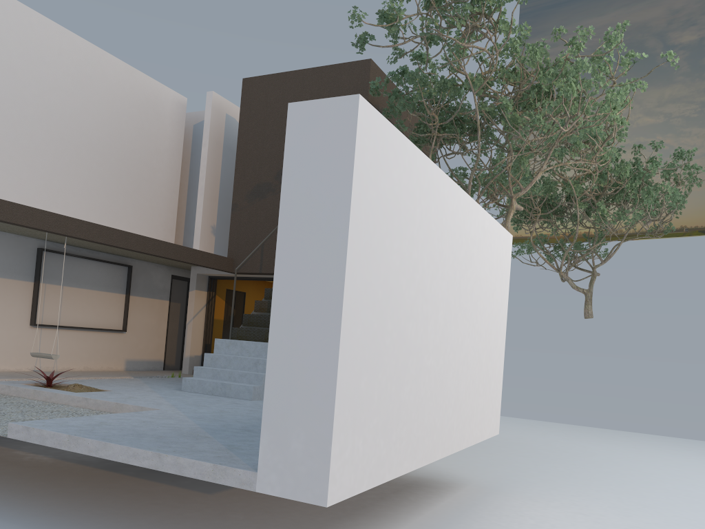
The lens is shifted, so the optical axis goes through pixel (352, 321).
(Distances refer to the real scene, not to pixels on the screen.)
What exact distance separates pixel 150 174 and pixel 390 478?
32.4 feet

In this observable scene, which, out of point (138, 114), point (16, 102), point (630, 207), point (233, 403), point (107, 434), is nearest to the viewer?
point (107, 434)

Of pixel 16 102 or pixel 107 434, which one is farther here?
pixel 16 102

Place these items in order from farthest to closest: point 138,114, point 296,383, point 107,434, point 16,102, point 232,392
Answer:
point 138,114 → point 16,102 → point 232,392 → point 107,434 → point 296,383

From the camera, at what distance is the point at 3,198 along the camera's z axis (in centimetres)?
948

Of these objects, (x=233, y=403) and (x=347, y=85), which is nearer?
(x=233, y=403)

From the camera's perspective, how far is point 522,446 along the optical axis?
1067cm

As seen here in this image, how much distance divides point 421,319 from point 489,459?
5.22 m

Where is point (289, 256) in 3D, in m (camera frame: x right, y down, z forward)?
(-0.38, -0.39, 3.63)

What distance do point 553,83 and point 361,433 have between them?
21.6 ft

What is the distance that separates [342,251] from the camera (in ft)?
11.4

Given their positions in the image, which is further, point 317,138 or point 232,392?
point 232,392

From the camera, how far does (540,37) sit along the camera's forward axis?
21468mm

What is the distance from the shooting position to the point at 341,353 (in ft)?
11.4

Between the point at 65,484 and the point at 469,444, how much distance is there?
3934 mm

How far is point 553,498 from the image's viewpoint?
6889 mm

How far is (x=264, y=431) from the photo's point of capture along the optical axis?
11.9 feet

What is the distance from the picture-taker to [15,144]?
31.5ft

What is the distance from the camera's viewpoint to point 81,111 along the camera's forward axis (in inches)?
419

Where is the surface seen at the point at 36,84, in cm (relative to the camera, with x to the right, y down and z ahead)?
(-512, -385, 987)

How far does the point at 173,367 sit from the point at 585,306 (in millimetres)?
9797

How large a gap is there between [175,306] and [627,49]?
54.4 ft

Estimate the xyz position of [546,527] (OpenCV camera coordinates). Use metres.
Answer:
(1.81, 1.92, 5.66)
